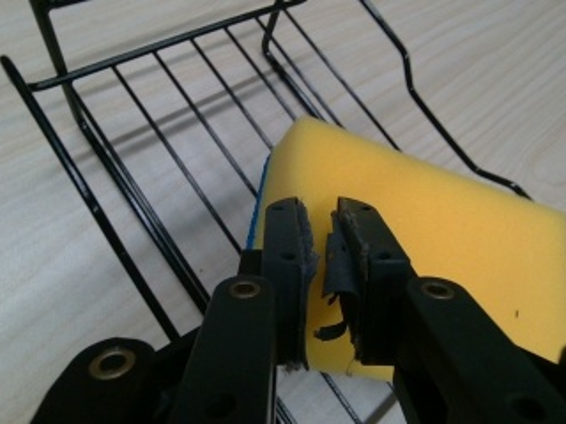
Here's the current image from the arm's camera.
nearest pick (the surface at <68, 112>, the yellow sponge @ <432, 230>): the yellow sponge @ <432, 230>
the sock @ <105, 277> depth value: not in the image
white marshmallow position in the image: not visible
